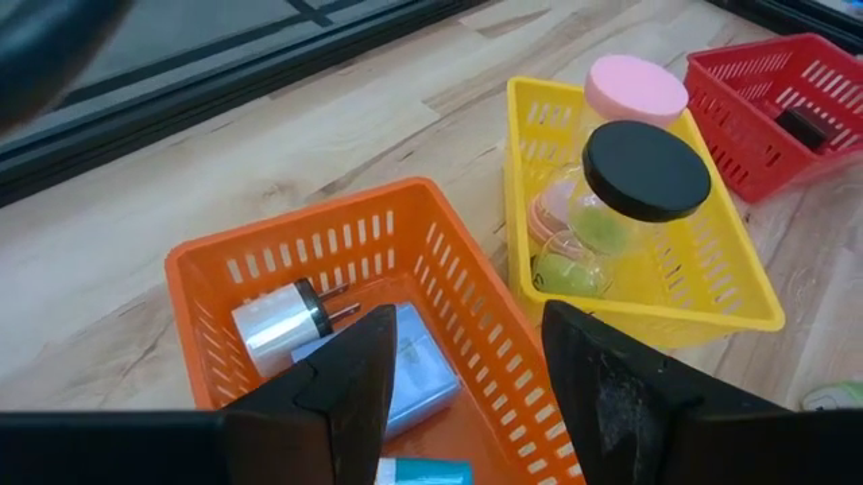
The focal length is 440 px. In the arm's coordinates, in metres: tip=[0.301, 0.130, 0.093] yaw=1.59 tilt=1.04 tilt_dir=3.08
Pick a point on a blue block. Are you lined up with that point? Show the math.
Blue block: pixel (410, 373)
Spot straight below the gripper: (428, 438)
Offset right in the image: about -0.011 m
Offset up in the image: about 0.016 m
Image right, in the arm's axes = (cos(yaw), sin(yaw)) = (cos(1.59), sin(1.59)) = (-0.019, 1.000)
Image up, in the arm's axes = (-sin(yaw), cos(yaw)) = (-1.000, -0.019)
Move = offset right * image right + offset up * image up = -0.011 * (-0.019, 1.000) + 0.016 * (-1.000, -0.019) = (-0.016, -0.011) m
New position = tip + move = (0.301, 0.130) + (-0.016, -0.011) = (0.285, 0.119) m
Length of the move = sqrt((-0.016)^2 + (-0.011)^2) = 0.019 m
Lined up (within 0.02 m)? 0.019 < 0.02, so yes
